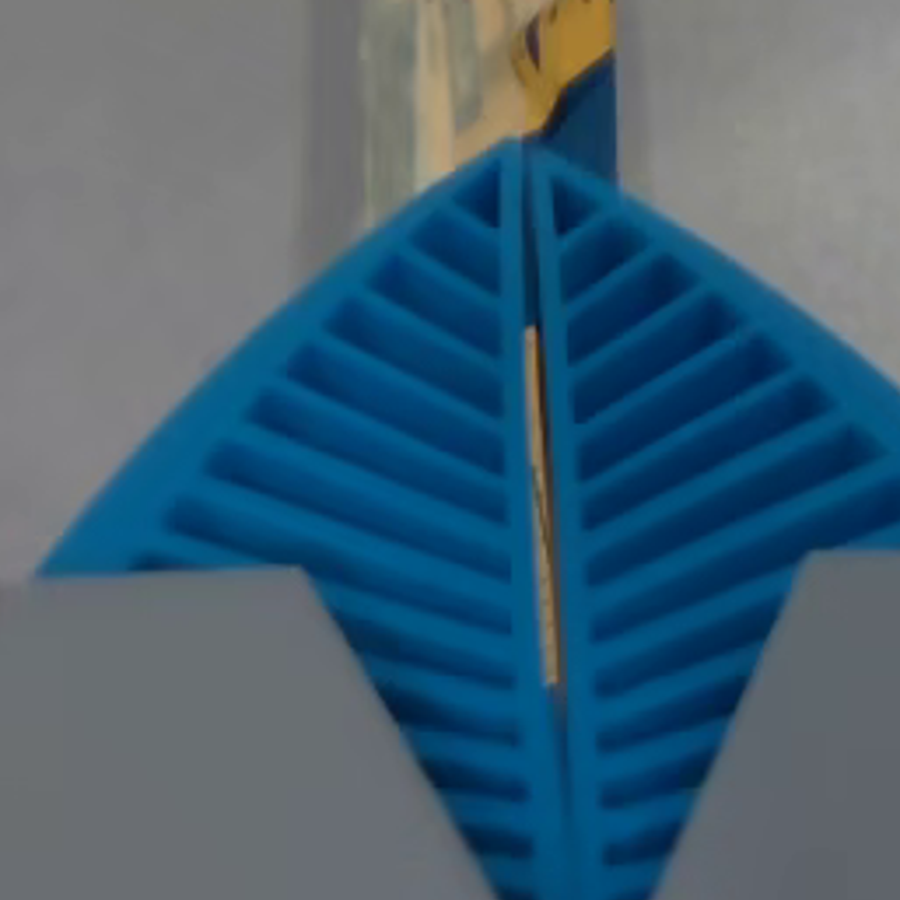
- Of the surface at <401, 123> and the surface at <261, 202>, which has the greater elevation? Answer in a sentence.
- It's the surface at <401, 123>.
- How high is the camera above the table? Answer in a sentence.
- It's 24.8 cm up.
